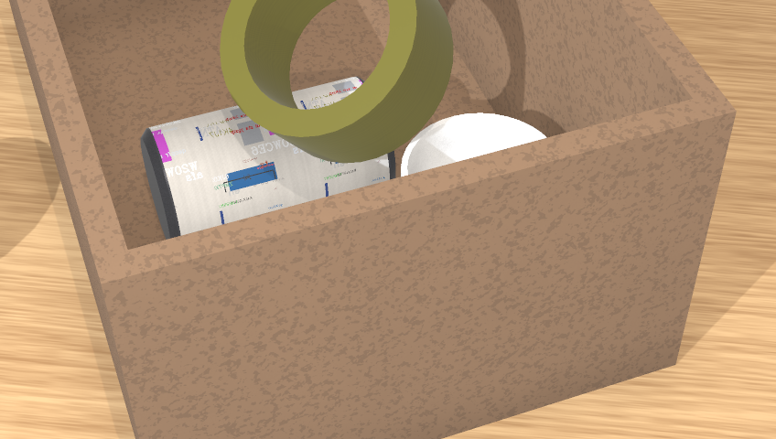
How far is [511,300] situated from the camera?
0.60m

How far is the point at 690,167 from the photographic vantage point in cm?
57.6

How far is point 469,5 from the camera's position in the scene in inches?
31.42

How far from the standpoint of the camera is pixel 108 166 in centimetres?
77.7

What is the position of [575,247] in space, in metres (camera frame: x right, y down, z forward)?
(0.079, 0.012, 0.587)

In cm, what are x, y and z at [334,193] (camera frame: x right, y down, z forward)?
(-2.8, -1.3, 71.7)

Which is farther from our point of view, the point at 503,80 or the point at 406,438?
the point at 503,80

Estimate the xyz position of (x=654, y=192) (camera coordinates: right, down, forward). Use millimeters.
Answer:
(111, -11, 579)

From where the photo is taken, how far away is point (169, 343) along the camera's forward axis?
1.763ft

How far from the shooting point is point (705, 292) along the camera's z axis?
2.350 feet

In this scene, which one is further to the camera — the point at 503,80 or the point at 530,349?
the point at 503,80

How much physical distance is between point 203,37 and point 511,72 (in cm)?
20.5

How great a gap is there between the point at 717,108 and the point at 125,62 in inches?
15.94

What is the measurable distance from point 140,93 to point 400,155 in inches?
6.37

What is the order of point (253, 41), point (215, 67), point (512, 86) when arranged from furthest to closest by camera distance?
point (215, 67) → point (512, 86) → point (253, 41)

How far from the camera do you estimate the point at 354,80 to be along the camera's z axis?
731 millimetres

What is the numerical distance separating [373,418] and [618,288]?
124mm

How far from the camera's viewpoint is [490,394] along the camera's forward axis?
64.4 cm

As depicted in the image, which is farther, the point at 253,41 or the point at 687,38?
the point at 687,38

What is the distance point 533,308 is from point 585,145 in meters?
0.09

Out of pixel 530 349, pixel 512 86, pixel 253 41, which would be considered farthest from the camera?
pixel 512 86

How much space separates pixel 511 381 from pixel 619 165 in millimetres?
133

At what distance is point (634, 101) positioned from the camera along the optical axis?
62.0cm
